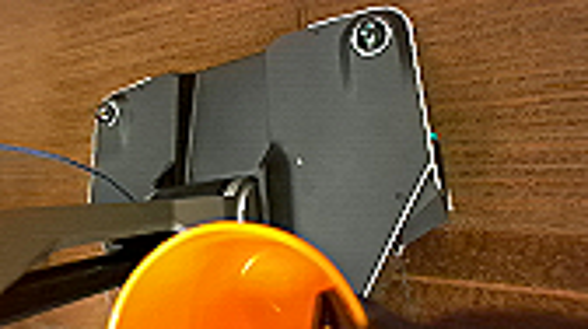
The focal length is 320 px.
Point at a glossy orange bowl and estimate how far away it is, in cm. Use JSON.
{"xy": [236, 274], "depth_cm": 15.1}
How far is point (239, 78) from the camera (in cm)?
59.9
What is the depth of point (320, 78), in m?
0.480
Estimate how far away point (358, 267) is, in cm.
40.6
